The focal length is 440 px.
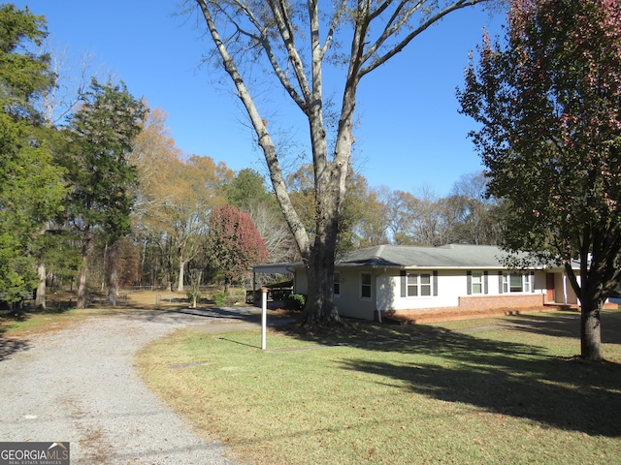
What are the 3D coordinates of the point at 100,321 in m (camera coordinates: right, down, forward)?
(-8.29, 3.50, 17.48)

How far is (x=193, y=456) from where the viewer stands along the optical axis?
4.47m

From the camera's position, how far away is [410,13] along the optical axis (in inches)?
545

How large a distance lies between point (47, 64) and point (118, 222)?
8.43 meters

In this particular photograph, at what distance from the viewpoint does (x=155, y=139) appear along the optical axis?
29297 mm

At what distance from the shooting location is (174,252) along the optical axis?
51.8 metres

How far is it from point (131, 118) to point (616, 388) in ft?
77.6

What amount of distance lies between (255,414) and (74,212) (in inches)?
765

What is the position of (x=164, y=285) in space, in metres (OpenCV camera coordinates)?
(-18.16, 6.58, 55.09)

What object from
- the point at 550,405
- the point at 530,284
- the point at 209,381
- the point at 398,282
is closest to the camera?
the point at 550,405

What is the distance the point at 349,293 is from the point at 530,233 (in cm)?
1141

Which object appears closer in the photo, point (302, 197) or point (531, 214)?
point (531, 214)

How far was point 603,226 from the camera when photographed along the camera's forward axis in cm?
885

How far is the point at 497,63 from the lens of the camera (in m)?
9.79

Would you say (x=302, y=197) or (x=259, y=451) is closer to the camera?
(x=259, y=451)

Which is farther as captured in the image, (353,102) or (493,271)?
(493,271)

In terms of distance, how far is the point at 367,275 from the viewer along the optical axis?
19516 mm

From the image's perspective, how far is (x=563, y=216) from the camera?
8602 mm

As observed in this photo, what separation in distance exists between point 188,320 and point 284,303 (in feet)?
24.2

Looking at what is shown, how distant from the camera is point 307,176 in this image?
31578 mm

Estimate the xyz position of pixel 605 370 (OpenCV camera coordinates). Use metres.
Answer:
(6.14, 2.87, 9.21)

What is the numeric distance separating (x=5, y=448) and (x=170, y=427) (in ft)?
5.48

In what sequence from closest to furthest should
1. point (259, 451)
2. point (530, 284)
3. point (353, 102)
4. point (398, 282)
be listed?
point (259, 451)
point (353, 102)
point (398, 282)
point (530, 284)
